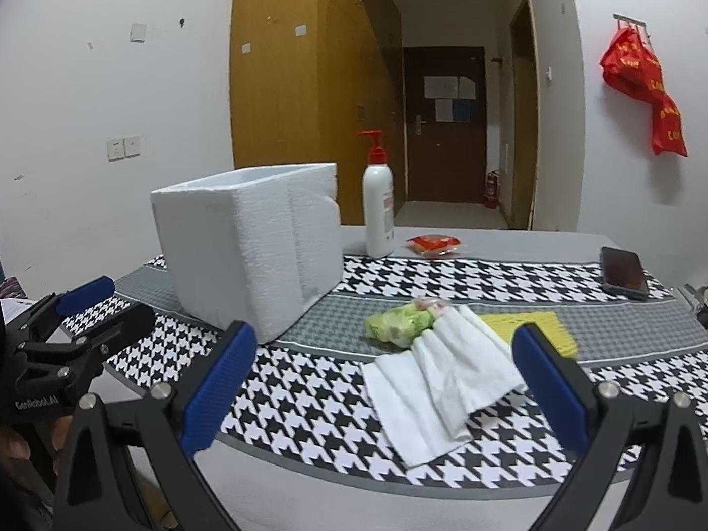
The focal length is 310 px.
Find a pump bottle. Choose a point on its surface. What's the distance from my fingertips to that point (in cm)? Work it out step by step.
Where the fingertips would meet: pixel (386, 320), depth: about 12.9 cm
Pump bottle: pixel (378, 209), depth: about 46.6 cm
Forward = object depth - fingertip depth = 46.6 - 12.9 = 33.7 cm
Right of the fingertips: about -0.9 cm
Down from the fingertips: about -7.6 cm
Straight-line distance = sqrt(forward^2 + right^2 + down^2) = sqrt(33.7^2 + (-0.9)^2 + (-7.6)^2) = 34.6 cm
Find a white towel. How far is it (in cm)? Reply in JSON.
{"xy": [444, 380], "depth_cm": 22.3}
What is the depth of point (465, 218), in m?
3.276
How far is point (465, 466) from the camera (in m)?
0.156
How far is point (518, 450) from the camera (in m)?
0.161
